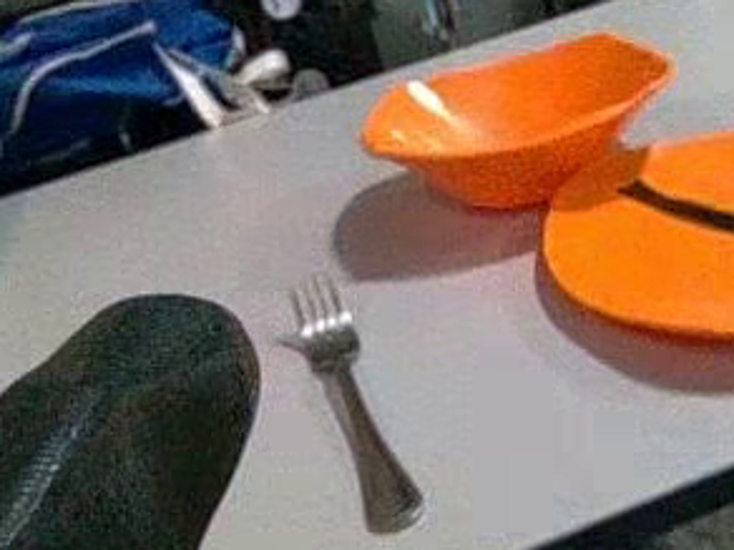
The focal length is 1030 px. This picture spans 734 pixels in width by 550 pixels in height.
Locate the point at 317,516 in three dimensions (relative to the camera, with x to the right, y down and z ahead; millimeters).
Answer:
(-17, 86, 372)

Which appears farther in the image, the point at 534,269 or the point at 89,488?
the point at 534,269

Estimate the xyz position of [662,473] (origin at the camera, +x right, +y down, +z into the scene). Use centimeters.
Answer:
(9.8, 6.6, 33.1)

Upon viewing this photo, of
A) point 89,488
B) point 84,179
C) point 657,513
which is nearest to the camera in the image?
point 89,488

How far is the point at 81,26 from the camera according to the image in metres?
1.01

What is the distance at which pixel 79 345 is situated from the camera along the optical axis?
8.7 cm

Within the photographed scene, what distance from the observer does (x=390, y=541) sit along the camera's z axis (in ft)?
1.14

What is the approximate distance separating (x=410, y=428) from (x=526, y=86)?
1.055 ft

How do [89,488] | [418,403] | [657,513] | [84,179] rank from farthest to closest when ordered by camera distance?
[84,179] → [418,403] → [657,513] → [89,488]

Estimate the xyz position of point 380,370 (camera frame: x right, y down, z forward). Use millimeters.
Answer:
(7, 42, 452)

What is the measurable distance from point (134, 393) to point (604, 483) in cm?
28.0

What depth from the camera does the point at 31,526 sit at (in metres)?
0.07

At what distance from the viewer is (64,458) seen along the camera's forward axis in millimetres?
73

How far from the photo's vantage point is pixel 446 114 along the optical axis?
65.2 centimetres

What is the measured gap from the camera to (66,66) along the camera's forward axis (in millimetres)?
977

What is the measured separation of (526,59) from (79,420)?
62.3 cm

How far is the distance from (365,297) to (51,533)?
0.46 meters

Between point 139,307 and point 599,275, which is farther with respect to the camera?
point 599,275

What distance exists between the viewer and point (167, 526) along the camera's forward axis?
86mm

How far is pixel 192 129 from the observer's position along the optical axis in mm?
1044

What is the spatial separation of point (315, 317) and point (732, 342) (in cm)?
20.9

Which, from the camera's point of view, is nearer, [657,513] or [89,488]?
[89,488]

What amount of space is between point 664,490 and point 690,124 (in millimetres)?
345
